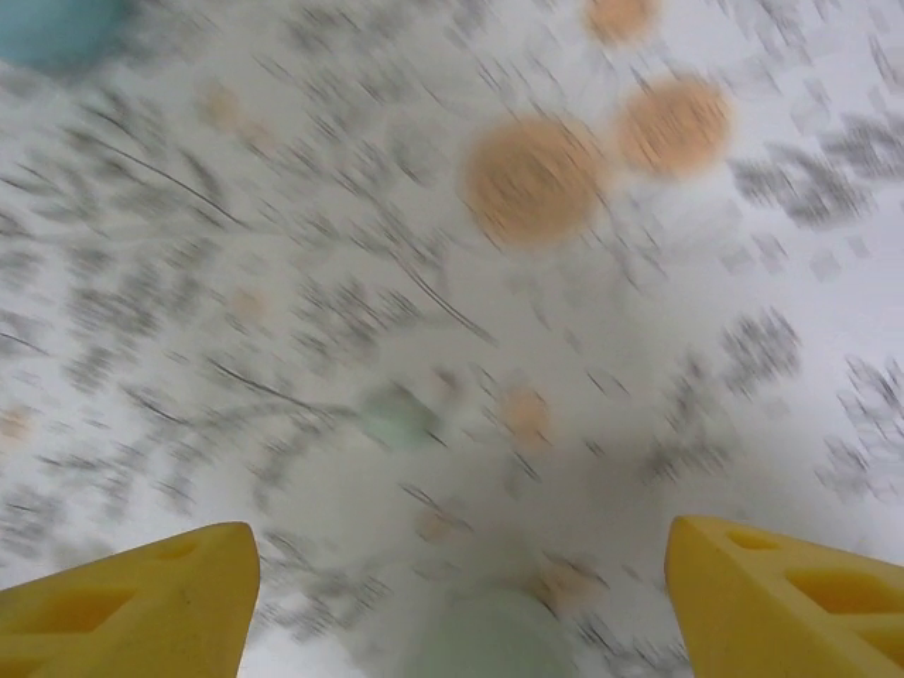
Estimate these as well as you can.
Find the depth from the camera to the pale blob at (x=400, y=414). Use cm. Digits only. 16.2
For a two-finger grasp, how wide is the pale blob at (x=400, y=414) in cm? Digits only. 2.3
